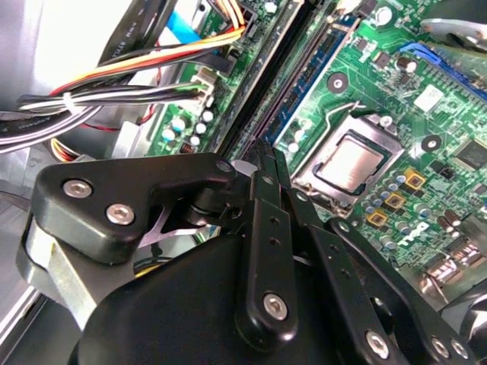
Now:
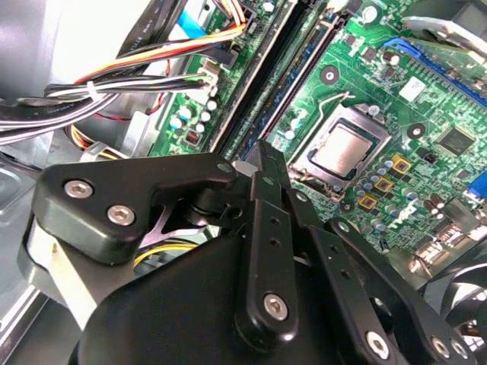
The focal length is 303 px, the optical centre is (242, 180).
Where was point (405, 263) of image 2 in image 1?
[416, 282]
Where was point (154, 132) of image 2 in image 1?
[145, 143]
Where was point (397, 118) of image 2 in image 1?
[411, 129]
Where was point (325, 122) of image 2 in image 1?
[332, 133]
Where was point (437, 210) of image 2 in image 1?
[452, 228]
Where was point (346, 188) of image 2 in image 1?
[354, 203]
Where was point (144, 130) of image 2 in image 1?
[135, 141]
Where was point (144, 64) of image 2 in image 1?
[129, 73]
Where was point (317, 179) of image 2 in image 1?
[323, 194]
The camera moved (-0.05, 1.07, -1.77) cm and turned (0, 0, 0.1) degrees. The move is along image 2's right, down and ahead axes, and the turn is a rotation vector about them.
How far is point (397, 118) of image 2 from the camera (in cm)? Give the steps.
Match in image 1: (411, 129)
Lens distortion: small
Without the rotation = (411, 129) rotated by (0, 0, -0.1) degrees = (411, 129)
Shift in x = 411 − 397 = 14 px
Pixels from centre = 411 − 242 = 169 px
Depth = (focal length × move right − pixels from centre × move ahead) / shift = (303 × (-0.05) − 169 × (-1.77)) / 14 = (-15.15 − (-299.13)) / 14 = 283.98 / 14 = 20.3 cm
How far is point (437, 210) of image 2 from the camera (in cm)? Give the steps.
Match in image 1: (452, 228)
Lens distortion: small
Without the rotation = (452, 228) rotated by (0, 0, -0.1) degrees = (452, 228)
Shift in y = 228 − 210 = 18 px
Pixels from centre = 228 − 180 = 48 px
Depth = (focal length × move down − pixels from centre × move ahead) / shift = (303 × 1.07 − 48 × (-1.77)) / 18 = (324.21 − (-84.96)) / 18 = 409.17 / 18 = 22.7 cm
